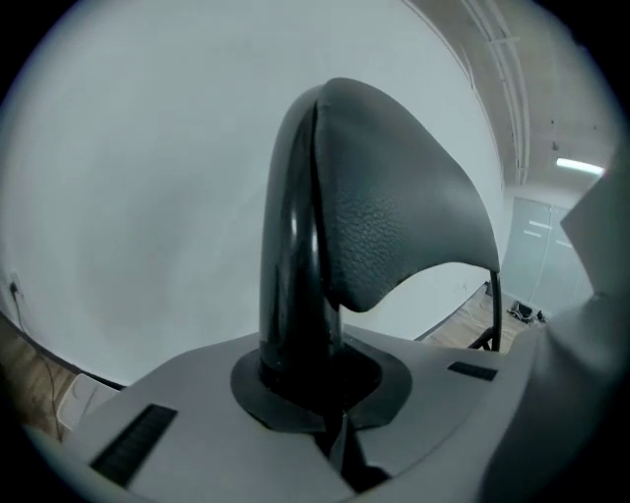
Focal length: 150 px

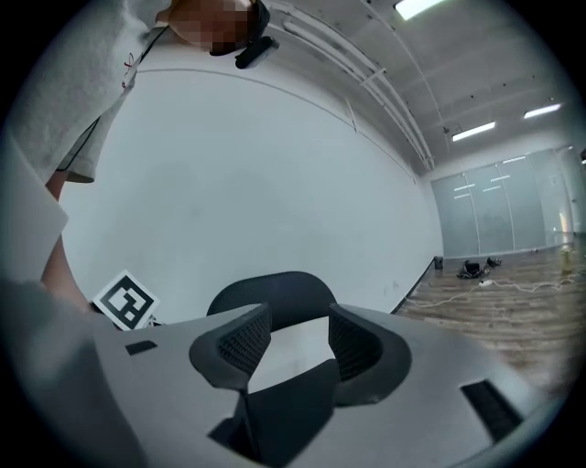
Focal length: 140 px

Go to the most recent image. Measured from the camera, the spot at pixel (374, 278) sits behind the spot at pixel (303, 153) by 21.8cm.
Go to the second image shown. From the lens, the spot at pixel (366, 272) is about 96.7cm away.
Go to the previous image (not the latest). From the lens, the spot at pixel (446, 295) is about 76.2cm away.
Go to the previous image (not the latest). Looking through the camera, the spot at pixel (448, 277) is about 68.5cm away.
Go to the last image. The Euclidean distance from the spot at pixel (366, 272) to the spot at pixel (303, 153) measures 96.2cm.
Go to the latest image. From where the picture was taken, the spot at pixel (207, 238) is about 48.6cm away.
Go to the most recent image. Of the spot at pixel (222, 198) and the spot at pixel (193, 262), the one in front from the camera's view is the spot at pixel (193, 262).
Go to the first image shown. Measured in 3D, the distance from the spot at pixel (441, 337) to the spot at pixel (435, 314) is 24.1cm.
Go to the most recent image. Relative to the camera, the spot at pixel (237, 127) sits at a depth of 59.2cm.
